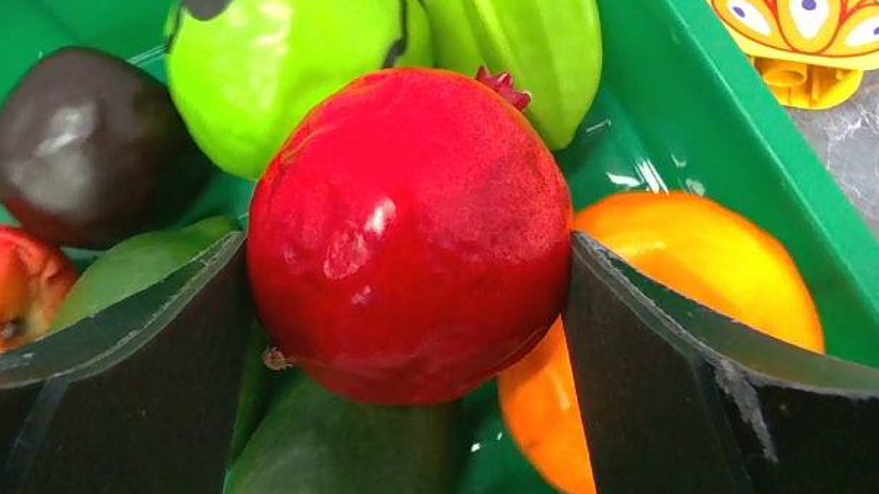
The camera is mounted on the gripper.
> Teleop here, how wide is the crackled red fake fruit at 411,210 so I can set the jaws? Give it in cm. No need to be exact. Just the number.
6
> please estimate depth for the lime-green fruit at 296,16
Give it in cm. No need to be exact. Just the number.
16
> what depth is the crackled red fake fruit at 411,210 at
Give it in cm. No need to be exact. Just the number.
11
